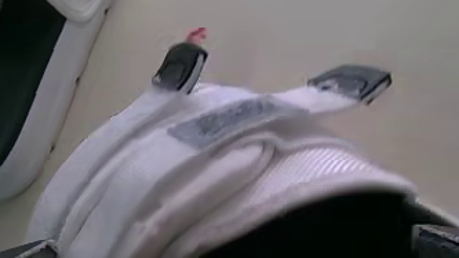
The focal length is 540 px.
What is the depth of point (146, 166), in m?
0.126
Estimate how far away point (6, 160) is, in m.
0.304
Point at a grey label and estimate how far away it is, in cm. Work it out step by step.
Pixel: (233, 117)
Endpoints: (179, 139), (281, 103)
Size in the image = √((281 − 179)² + (139 − 103)²) = 108 px
Real size ≈ 2.7 cm
Depth = focal length × real size / size in the image = 540 × 2.7 / 108 = 13.5 cm
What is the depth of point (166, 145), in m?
0.129
